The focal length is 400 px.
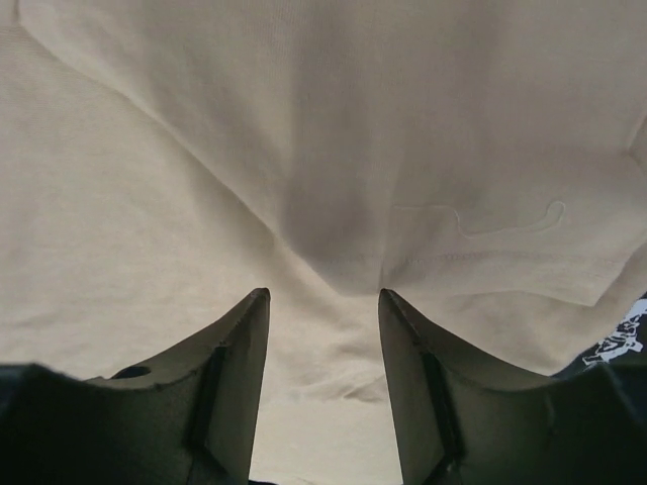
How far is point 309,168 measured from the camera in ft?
0.472

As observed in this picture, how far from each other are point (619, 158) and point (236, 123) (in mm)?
136

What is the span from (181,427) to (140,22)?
11.4cm

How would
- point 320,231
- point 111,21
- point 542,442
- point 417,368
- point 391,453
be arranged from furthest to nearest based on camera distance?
point 391,453
point 320,231
point 111,21
point 417,368
point 542,442

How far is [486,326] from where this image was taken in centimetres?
17.7

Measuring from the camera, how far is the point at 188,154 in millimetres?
142

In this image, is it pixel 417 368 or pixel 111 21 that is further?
pixel 111 21

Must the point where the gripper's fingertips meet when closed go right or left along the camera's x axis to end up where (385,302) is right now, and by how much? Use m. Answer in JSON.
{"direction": "right", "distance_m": 0.021}

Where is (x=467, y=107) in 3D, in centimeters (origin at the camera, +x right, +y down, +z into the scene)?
(4.6, -4.6, 13.0)

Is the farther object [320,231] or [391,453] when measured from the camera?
[391,453]

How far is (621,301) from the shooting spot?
161 mm

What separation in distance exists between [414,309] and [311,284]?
70mm

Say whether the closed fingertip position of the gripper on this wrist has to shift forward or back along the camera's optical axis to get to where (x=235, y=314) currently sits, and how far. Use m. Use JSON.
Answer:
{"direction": "back", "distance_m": 0.034}

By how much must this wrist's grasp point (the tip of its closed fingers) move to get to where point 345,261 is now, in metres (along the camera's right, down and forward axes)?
(0.009, -0.013, 0.020)

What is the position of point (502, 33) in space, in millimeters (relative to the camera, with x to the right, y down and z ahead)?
(52, -63, 116)

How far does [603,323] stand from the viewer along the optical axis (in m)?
0.166

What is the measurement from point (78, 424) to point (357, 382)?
7.87 inches

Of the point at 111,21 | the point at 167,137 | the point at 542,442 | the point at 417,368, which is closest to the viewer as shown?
the point at 542,442

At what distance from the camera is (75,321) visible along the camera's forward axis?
0.660 ft

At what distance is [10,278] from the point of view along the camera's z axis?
18.3 cm

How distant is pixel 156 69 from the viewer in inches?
4.87

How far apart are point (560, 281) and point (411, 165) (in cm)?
8.1

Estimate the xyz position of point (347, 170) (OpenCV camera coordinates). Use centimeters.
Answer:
(0.7, -2.8, 14.4)

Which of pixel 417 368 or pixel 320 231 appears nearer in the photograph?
pixel 417 368

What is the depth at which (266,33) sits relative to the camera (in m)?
0.117

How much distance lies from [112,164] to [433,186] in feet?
0.390

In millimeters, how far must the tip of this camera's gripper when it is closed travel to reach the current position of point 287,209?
37
